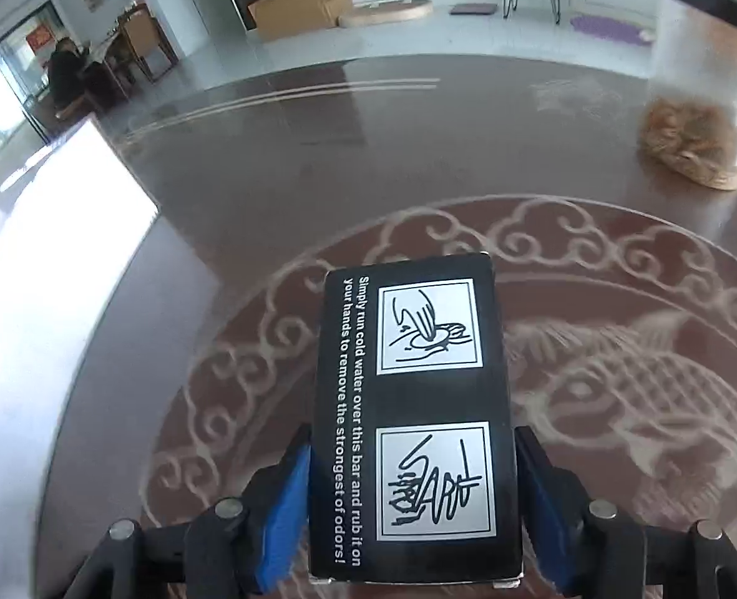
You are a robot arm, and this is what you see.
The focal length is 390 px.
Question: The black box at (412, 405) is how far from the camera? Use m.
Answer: 0.11 meters

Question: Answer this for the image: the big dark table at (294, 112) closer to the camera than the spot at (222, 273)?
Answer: no

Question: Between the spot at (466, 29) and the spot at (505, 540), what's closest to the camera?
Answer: the spot at (505, 540)

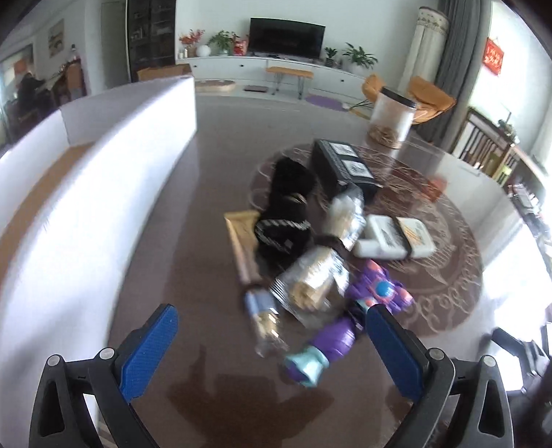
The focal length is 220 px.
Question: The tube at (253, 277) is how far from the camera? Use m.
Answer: 0.17 meters

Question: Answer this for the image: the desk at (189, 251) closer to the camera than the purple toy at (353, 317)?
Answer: no

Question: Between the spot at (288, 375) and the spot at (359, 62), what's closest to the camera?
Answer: the spot at (288, 375)

